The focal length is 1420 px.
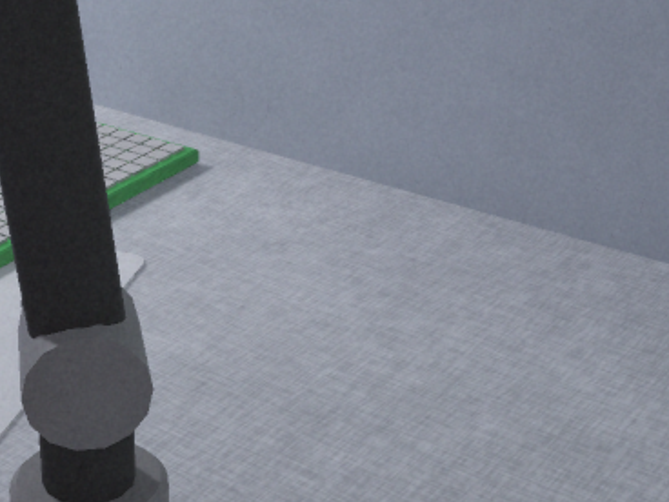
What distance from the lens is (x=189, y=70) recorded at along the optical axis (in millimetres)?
1316

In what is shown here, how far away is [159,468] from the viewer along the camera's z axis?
791mm

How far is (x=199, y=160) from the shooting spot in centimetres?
126.5

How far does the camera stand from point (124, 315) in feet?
2.42

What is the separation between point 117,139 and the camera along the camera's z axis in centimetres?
126.7

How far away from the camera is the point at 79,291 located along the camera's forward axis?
0.70m

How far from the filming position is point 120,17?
133.9 cm

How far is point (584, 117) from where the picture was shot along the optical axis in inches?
43.80
